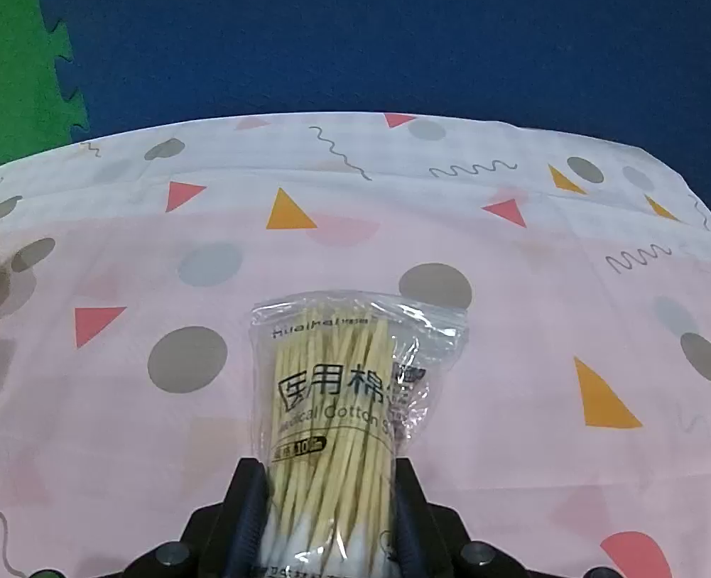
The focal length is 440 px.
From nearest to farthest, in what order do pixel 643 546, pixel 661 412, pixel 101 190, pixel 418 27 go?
pixel 643 546
pixel 661 412
pixel 101 190
pixel 418 27

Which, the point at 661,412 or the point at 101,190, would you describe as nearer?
the point at 661,412

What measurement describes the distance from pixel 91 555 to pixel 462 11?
0.389 metres

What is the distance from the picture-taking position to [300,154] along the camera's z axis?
0.914 ft

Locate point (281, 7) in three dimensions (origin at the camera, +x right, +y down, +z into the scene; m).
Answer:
(-0.051, -0.221, 0.284)

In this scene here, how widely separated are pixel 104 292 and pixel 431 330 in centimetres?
14.7

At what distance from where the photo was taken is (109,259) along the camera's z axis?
0.199 metres

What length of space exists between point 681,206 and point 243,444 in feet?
1.181

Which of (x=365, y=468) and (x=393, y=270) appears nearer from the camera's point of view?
(x=365, y=468)

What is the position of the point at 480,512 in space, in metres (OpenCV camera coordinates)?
(0.038, 0.063, 0.111)

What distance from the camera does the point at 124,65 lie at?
304mm

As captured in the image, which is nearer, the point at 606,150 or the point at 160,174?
the point at 160,174

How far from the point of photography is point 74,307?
0.172 m

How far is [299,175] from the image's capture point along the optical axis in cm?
25.6

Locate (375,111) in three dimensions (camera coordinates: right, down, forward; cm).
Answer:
(1.8, -14.7, 34.0)

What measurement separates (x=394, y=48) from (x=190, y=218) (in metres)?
0.211

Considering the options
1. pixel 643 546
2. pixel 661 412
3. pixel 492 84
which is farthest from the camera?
pixel 492 84

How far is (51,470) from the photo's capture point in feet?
0.370

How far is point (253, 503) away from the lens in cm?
8.7

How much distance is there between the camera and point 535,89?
32.2 cm

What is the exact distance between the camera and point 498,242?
0.697ft

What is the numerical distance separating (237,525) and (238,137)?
0.926ft

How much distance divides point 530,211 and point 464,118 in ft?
0.436
